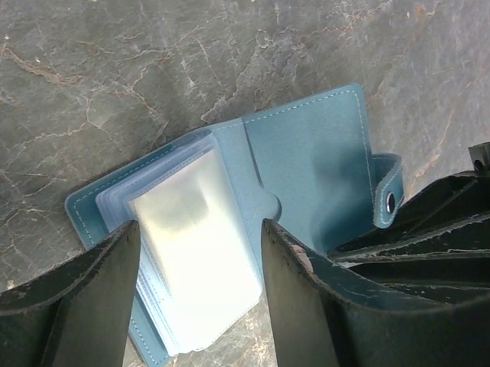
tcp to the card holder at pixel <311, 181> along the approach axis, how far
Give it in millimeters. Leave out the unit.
36
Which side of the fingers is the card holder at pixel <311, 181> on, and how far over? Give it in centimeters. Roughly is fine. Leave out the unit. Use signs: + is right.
6
